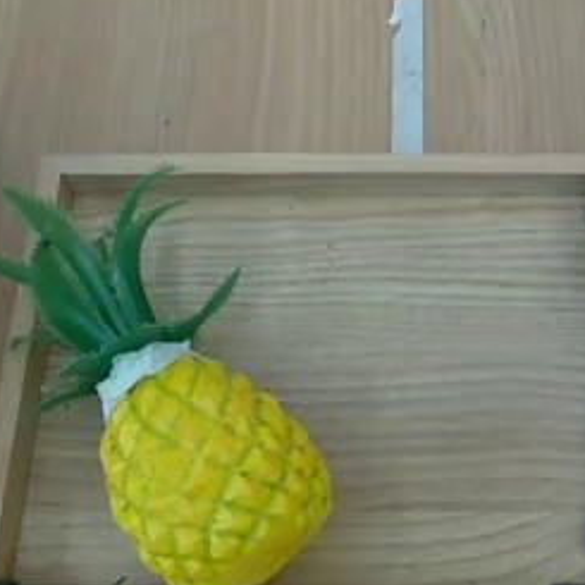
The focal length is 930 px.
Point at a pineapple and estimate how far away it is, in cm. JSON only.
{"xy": [218, 481], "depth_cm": 24.2}
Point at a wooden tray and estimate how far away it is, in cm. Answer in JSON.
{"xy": [435, 309], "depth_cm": 31.9}
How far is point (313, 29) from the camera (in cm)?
37.3
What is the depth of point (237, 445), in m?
0.246
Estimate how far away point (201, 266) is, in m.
0.328
